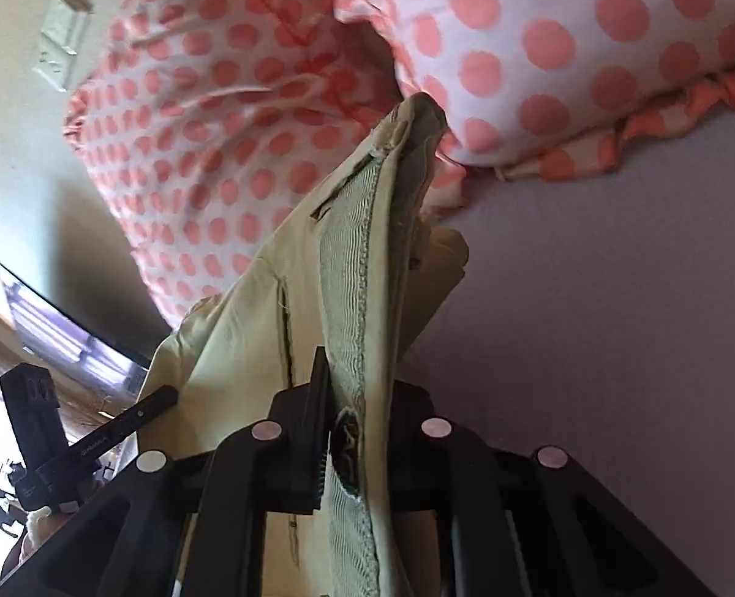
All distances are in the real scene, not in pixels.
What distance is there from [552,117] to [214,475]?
0.21 metres

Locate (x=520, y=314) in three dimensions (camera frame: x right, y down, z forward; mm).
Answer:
(73, 9, 171)

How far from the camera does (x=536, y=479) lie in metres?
0.07

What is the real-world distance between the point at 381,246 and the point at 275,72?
288mm

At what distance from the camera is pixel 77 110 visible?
16.30 inches

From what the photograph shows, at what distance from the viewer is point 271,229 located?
0.32 metres

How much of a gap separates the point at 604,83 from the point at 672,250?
0.09 metres

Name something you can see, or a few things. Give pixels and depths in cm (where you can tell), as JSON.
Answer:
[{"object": "wall switch", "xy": [64, 41], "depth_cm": 30.6}, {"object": "waistband", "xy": [351, 292]}]

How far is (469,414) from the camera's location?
0.16 meters

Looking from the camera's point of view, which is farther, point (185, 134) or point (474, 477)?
point (185, 134)

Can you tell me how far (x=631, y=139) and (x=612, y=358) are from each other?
0.403 ft

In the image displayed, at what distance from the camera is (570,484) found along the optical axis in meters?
0.06

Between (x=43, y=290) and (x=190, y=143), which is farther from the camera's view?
(x=43, y=290)

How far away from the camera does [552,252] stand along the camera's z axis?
173mm

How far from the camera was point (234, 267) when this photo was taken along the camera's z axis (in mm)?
357

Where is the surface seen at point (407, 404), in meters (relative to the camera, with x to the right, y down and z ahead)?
(0.011, 0.028, 0.096)

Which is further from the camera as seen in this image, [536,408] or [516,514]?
[536,408]

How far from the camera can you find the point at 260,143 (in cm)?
31.7
